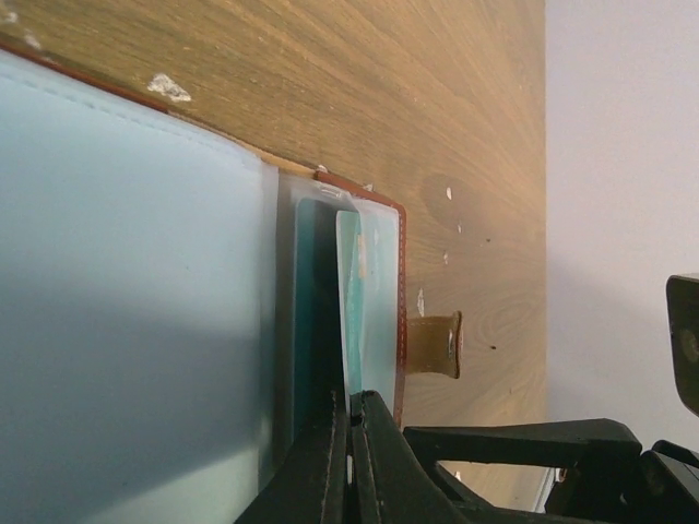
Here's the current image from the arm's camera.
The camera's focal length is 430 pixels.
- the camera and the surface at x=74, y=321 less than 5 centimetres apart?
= no
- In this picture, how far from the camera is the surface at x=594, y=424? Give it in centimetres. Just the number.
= 15.3
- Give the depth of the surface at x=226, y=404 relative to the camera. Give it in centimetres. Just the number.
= 8.7
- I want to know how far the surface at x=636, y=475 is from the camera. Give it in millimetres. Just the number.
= 139
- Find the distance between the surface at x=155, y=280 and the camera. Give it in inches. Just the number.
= 2.9
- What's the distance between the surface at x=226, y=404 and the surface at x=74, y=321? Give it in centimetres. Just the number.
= 3.5
